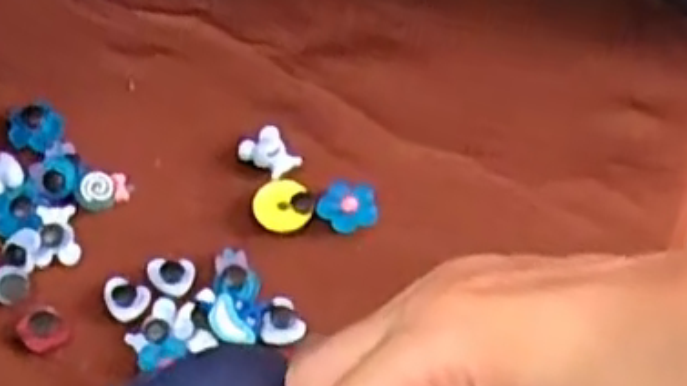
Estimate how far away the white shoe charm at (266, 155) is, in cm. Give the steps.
Endpoints: (248, 137), (280, 177)
Physical size ~ 2.3 cm
Apparent size = sqrt((280 - 248)**2 + (177 - 137)**2) = 51 px
Focal length ~ 1040 px
Depth = focal length * physical size / apparent size = 1040 * 2.3 / 51 = 46.9 cm
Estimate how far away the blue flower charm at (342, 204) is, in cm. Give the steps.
Endpoints: (314, 207), (378, 207)
Physical size ~ 2.7 cm
Apparent size = 378 - 314 = 64 px
Depth = focal length * physical size / apparent size = 1040 * 2.7 / 64 = 43.9 cm
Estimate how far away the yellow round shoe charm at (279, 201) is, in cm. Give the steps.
Endpoints: (250, 207), (313, 207)
Physical size ~ 2.7 cm
Apparent size = 313 - 250 = 63 px
Depth = focal length * physical size / apparent size = 1040 * 2.7 / 63 = 44.6 cm
